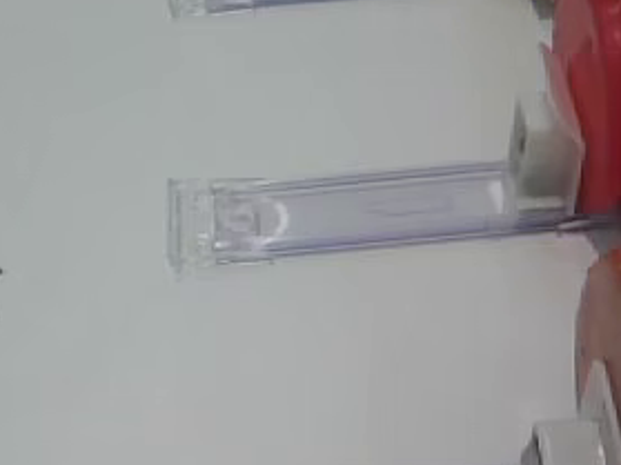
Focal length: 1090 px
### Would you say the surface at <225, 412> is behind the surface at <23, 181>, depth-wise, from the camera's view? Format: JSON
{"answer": false}

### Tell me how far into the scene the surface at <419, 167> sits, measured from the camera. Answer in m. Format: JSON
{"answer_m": 0.411}

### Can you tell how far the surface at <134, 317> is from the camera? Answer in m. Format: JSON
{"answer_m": 0.383}

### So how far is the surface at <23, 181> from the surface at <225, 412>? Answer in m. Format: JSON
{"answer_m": 0.135}

